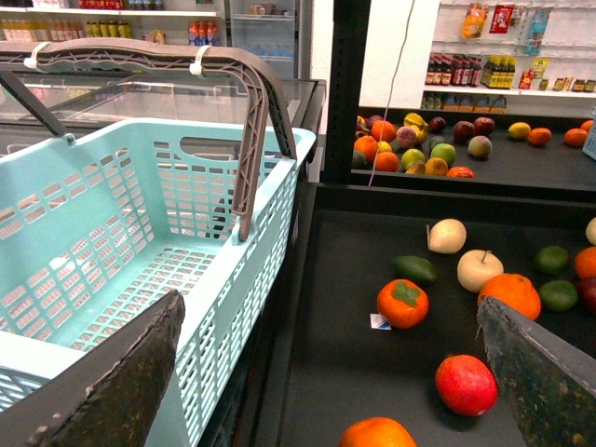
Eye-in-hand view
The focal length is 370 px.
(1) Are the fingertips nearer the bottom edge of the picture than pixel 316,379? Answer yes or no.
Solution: No.
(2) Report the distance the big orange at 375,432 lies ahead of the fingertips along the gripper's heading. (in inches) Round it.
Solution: 6in.
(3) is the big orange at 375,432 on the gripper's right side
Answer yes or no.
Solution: Yes.
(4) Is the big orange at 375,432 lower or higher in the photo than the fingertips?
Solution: Lower.
